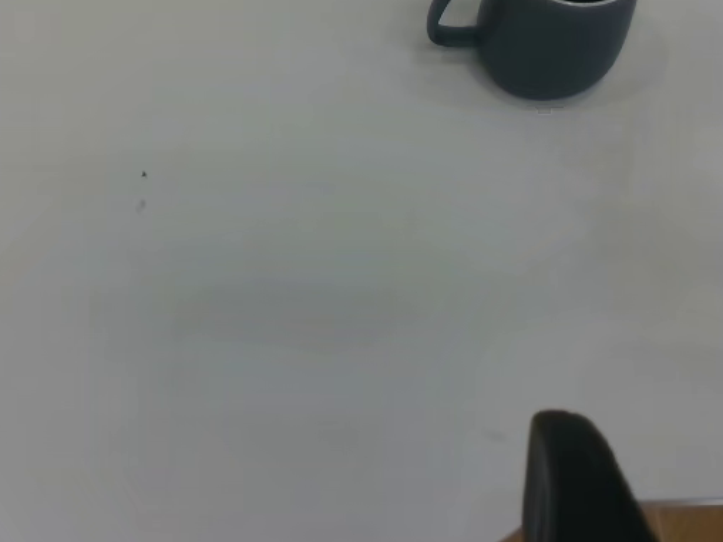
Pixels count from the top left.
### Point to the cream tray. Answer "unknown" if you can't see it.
unknown

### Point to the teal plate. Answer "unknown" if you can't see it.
unknown

